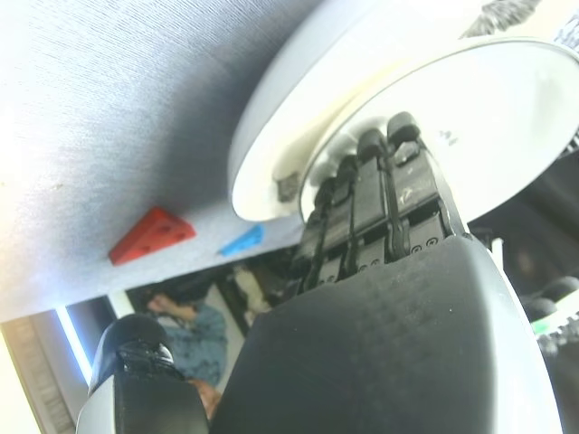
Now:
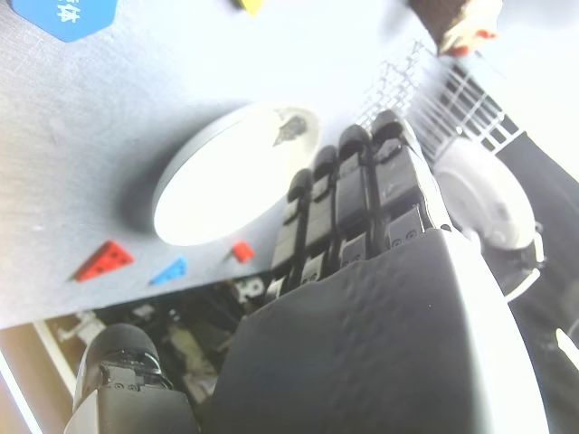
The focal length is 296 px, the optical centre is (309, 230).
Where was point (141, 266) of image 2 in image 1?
[207, 237]
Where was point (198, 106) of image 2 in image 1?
out of view
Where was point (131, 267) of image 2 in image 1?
[193, 240]
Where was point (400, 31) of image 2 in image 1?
out of view
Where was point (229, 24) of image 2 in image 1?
out of view
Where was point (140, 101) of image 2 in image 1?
out of view
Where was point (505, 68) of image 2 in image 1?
out of view
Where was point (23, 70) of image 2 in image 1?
out of view
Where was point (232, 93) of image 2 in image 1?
out of view
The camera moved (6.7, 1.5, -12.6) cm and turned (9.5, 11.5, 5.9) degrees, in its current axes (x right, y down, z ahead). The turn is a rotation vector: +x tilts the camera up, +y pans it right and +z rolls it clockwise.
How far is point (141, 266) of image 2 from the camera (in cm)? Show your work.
In image 1: (207, 237)
Lens distortion: small
With the camera's turn undone = (207, 237) rotated by (-9.5, -11.5, -5.9) degrees = (135, 305)
Parallax in y = 305 − 266 = 39 px
Pixels from centre = 305 − 230 = 75 px
Depth = (focal length × move down − pixels from centre × move ahead) / parallax = (296 × 1.5 − 75 × (-12.6)) / 39 = (444 − (-945)) / 39 = 1389 / 39 = 35.6 cm
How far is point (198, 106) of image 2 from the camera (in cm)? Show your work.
In image 1: out of view, so can't triangulate
Depth ≈ 21.3 cm
